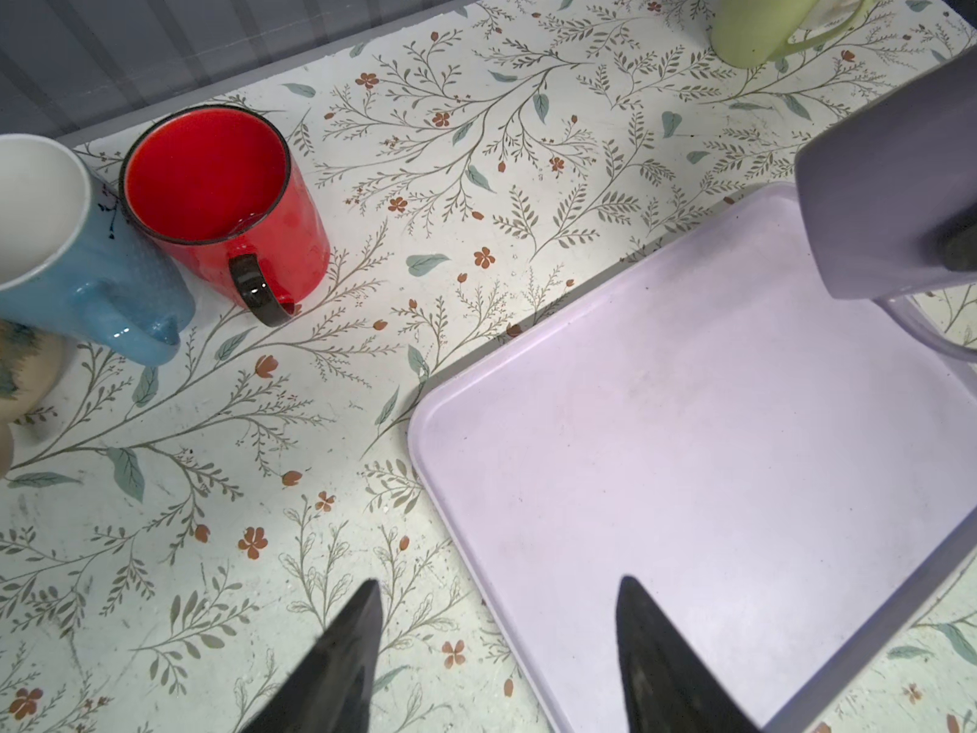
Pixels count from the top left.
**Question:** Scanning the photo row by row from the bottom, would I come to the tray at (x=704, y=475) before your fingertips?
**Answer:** No.

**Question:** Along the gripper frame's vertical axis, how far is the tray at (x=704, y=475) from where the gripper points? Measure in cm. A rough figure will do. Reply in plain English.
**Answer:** The gripper should go 10 centimeters down.

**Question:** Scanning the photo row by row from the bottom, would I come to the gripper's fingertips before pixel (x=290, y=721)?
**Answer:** No.

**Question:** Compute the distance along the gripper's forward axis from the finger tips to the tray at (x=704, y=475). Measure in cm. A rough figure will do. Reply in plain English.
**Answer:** 15 centimeters in the pointing direction.

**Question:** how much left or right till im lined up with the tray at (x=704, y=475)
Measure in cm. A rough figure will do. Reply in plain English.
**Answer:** Looks like 14 centimeters to the right.

